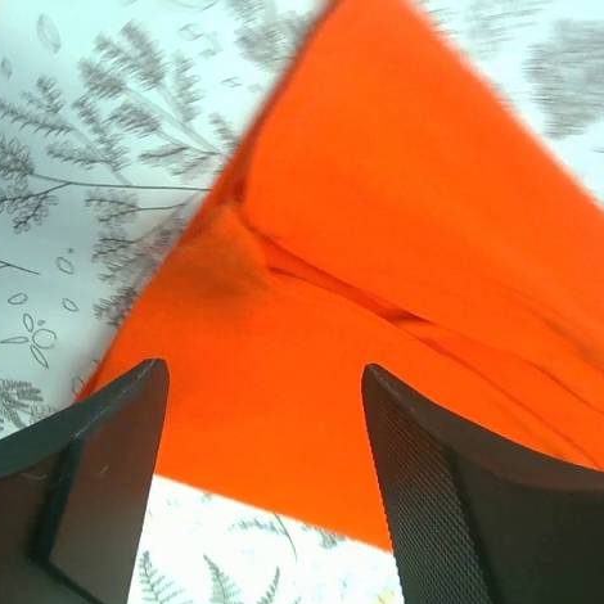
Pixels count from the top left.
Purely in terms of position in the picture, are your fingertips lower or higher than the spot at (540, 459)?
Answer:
Higher.
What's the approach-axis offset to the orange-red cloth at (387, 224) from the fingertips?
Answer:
8 cm.
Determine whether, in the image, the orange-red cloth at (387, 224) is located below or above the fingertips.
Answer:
Above.
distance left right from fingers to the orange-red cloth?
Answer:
5 cm to the right.
